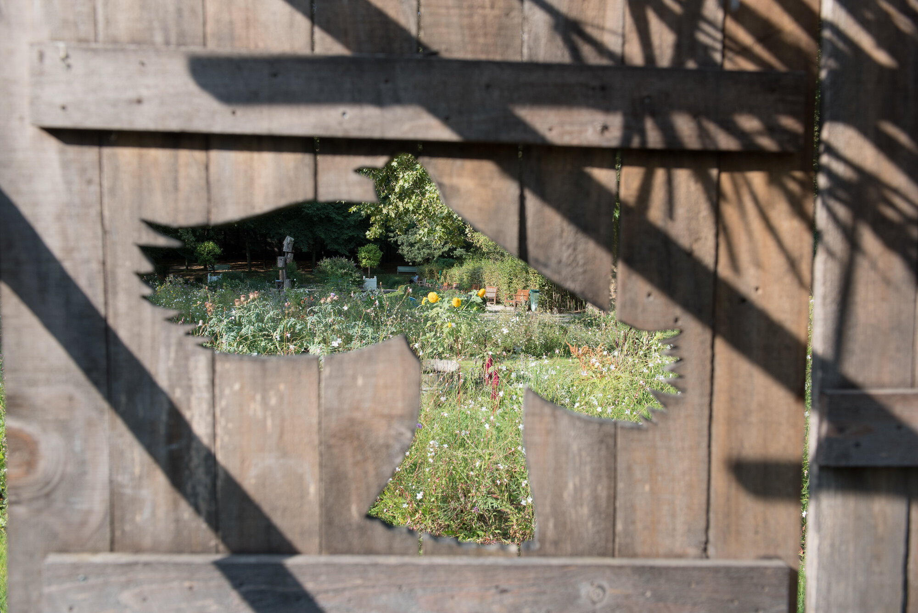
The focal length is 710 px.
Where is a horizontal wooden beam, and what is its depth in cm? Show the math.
Location: (411, 97)
Edge pixels: (31, 86), (802, 114)
Size in the image = sqrt((802 - 31)^2 + (114 - 86)^2) = 772 px
Real size: about 96.0 cm
Depth = focal length * real size / size in the image = 710 * 96.0 / 772 = 88.3 cm
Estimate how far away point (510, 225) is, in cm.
90.5
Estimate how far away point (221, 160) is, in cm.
89.4
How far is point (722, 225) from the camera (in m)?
0.909
